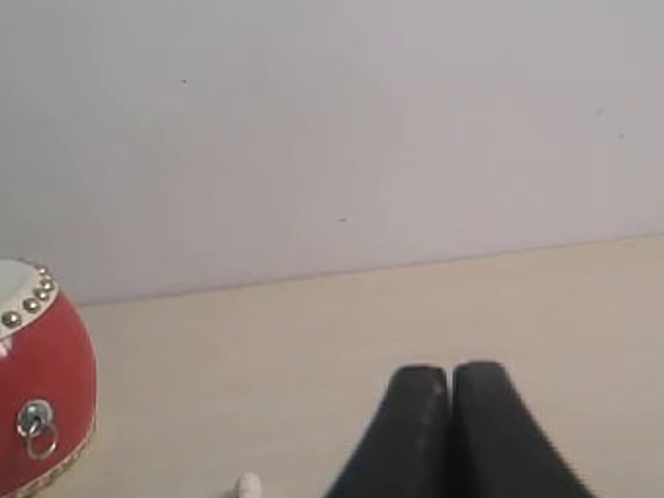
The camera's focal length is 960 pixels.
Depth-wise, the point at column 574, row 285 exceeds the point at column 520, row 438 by 54 cm.
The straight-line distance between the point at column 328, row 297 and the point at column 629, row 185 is 23 cm.
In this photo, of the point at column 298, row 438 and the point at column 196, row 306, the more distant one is the point at column 196, row 306.
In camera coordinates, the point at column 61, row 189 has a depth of 72 cm.
